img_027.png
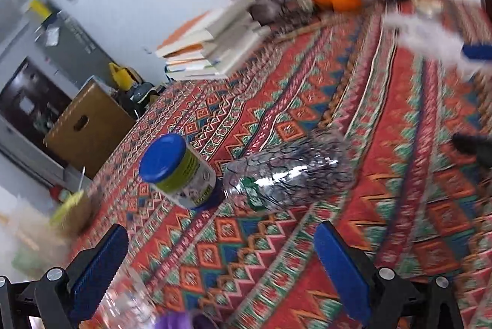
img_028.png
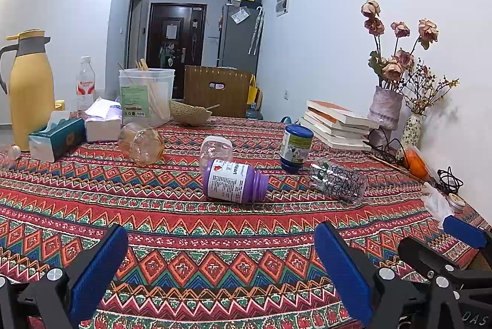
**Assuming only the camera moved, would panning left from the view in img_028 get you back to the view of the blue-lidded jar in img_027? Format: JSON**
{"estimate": "no"}

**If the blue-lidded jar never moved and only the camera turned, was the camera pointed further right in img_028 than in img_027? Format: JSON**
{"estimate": "no"}

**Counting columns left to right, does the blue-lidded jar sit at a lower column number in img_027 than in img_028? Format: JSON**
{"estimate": "yes"}

